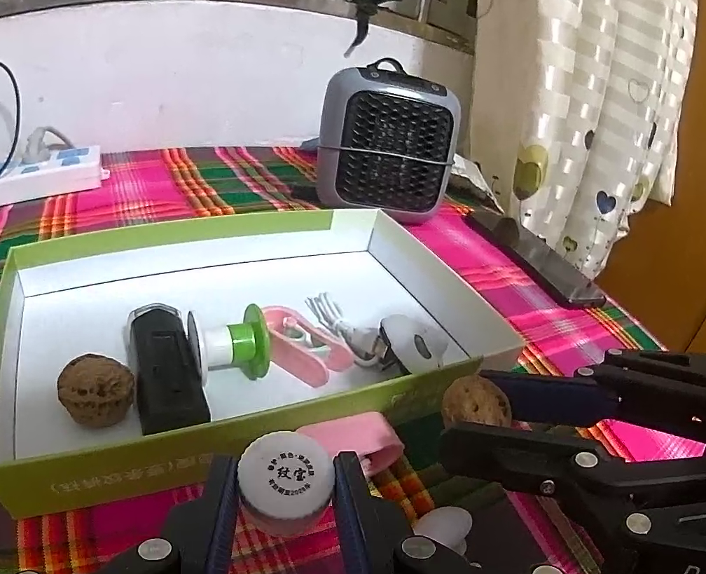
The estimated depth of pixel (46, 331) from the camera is 18.1cm.
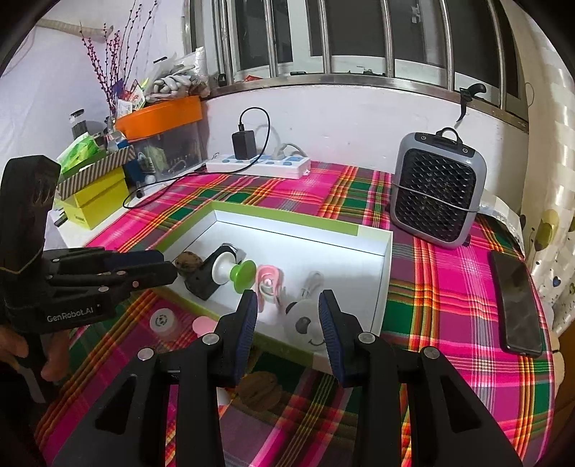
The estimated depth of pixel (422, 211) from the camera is 23.3cm.
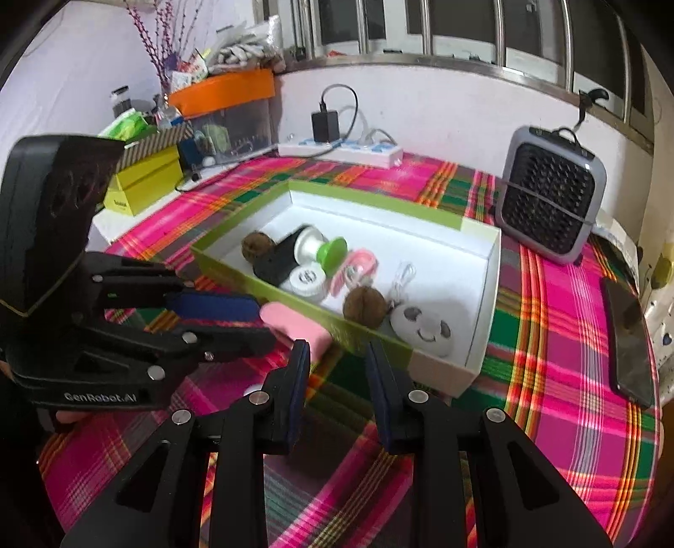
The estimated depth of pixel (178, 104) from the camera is 43.6cm.
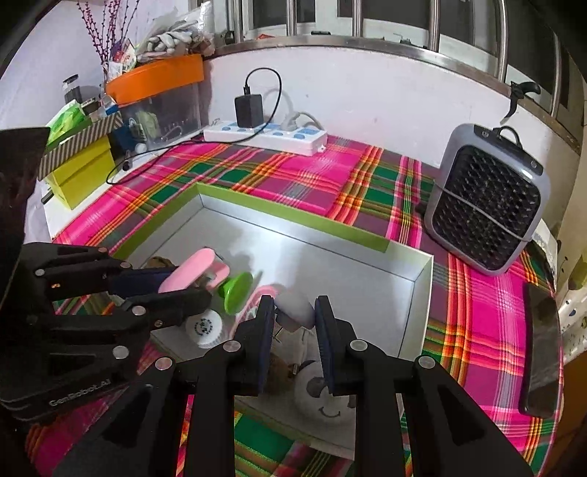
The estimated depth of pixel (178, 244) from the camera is 20.9cm.
